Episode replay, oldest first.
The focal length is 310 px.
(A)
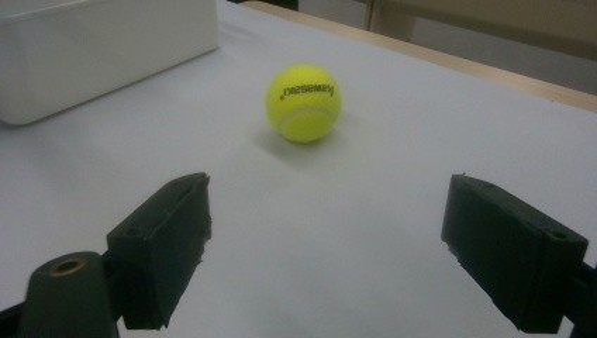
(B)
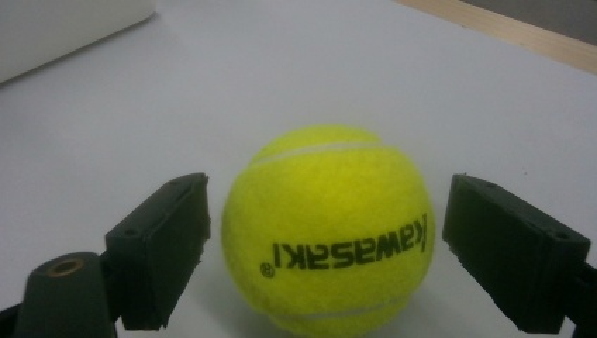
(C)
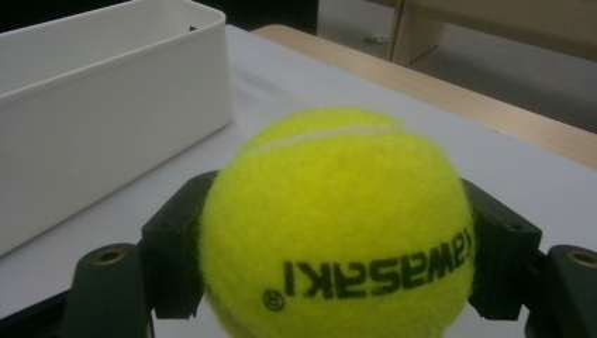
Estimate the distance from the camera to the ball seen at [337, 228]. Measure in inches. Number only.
1.9

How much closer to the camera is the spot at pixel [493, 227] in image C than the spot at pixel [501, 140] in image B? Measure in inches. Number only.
4.3

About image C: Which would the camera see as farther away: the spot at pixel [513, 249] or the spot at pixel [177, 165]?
spot at pixel [177, 165]

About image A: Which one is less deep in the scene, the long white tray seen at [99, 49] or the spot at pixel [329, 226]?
spot at pixel [329, 226]

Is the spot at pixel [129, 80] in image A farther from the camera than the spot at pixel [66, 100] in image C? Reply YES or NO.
YES

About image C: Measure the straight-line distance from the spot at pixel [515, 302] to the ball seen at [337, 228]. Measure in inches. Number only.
2.1

